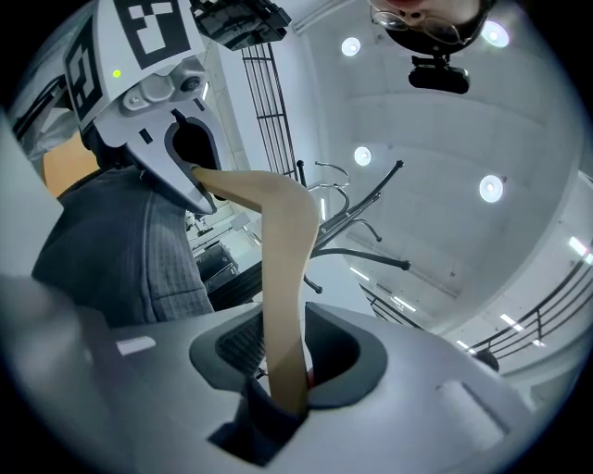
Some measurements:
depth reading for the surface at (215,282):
203 cm
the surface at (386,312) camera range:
339 cm
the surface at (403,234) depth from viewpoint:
414 cm
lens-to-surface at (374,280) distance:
571 cm
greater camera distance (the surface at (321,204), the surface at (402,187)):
The surface at (321,204)
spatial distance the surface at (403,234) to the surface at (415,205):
114 cm
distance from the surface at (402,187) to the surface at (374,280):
421 cm
